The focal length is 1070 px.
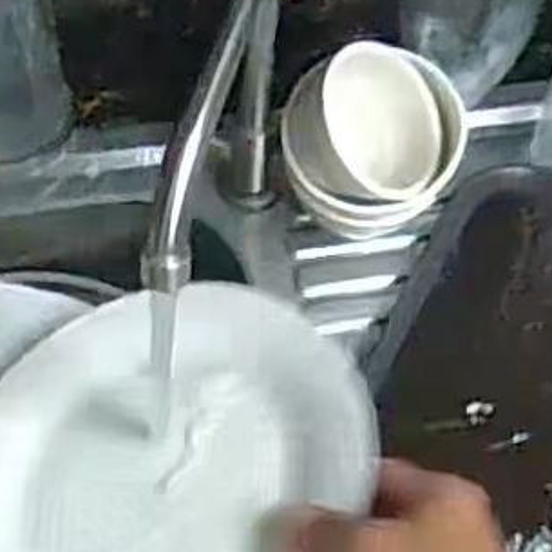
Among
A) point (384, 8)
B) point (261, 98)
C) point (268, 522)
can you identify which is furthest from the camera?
point (384, 8)

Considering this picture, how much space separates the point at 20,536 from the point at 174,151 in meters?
0.251

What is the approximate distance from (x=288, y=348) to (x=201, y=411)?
0.061 meters

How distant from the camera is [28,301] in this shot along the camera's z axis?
2.354ft

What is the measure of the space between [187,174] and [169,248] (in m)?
0.035

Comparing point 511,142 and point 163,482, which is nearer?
point 163,482

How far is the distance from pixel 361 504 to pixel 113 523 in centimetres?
14.0

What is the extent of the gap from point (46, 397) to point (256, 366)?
0.130 meters

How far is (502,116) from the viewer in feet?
2.454

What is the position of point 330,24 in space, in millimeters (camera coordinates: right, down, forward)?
(37, -171, 715)

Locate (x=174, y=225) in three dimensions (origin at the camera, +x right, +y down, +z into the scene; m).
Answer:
(-0.044, -0.022, 0.462)

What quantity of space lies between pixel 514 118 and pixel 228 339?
10.72 inches

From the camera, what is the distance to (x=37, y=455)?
2.037 feet

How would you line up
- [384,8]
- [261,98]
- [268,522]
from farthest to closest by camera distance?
[384,8] > [261,98] > [268,522]

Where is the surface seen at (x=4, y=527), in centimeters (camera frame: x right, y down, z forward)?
(-14.9, 13.8, 59.3)

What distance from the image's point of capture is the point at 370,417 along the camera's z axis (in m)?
0.565

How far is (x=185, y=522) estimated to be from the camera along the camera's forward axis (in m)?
0.573

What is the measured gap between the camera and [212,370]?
623 millimetres

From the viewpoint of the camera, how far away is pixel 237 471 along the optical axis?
580mm

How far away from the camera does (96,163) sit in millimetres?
731

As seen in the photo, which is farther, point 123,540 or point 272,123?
point 272,123

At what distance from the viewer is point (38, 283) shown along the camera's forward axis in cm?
72.2

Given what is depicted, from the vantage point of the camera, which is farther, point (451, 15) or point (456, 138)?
point (451, 15)
